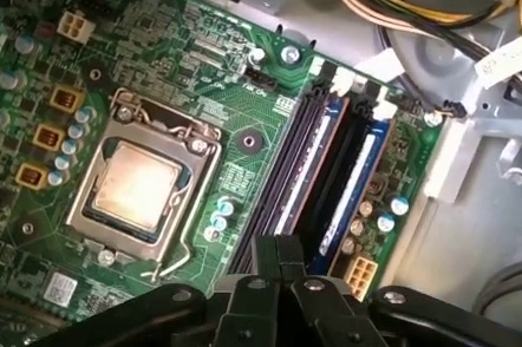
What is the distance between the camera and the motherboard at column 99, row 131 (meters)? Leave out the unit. 0.205
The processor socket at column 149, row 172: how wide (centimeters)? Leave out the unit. 5.0
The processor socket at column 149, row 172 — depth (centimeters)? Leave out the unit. 20.5
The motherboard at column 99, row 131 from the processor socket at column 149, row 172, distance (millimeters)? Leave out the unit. 28
